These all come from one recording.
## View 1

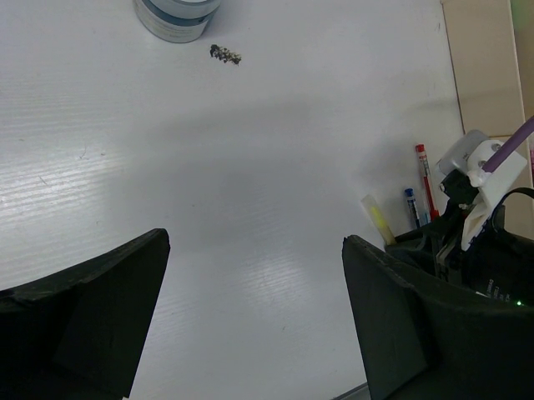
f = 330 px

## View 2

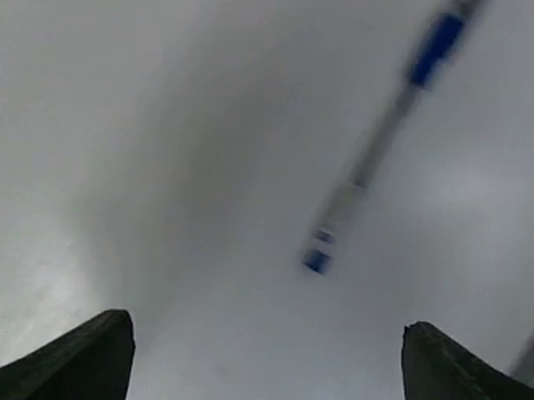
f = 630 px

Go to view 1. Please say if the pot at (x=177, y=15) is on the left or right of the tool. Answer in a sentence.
To grasp the pot at (x=177, y=15), the jaws have to slide left.
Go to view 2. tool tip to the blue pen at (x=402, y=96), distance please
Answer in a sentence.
Distance from the claw tips to the blue pen at (x=402, y=96) is estimated at 14.3 cm.
